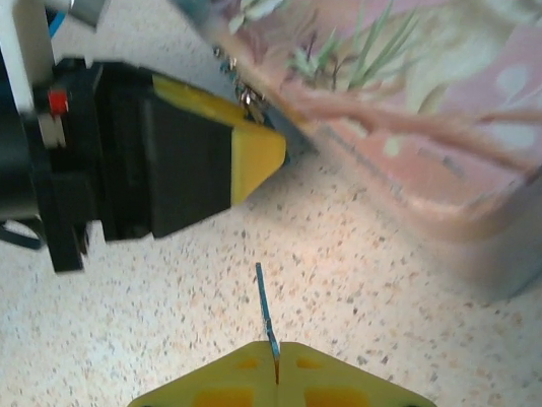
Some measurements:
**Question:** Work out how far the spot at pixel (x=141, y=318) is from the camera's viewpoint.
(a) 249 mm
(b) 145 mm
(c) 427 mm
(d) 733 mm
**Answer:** a

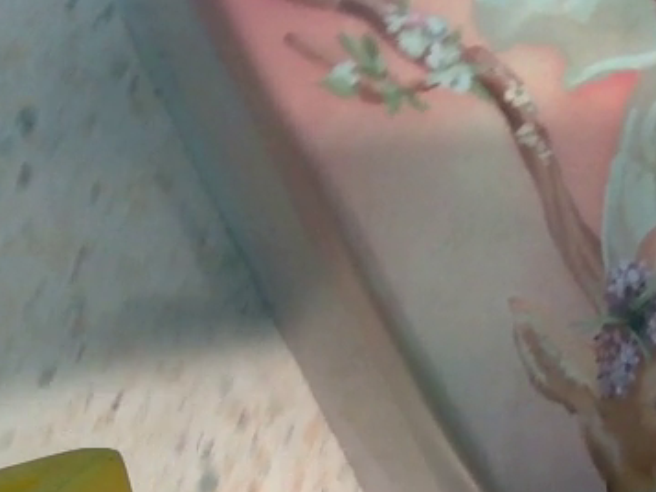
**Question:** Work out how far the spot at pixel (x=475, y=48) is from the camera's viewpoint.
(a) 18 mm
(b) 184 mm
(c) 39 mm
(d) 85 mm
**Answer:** d

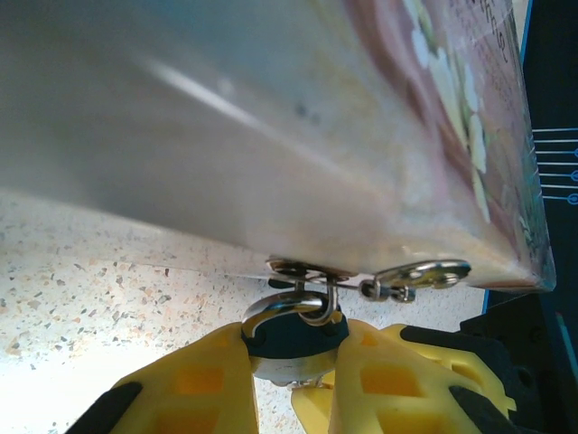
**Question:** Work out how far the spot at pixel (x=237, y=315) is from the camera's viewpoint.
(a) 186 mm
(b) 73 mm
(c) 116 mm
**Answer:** a

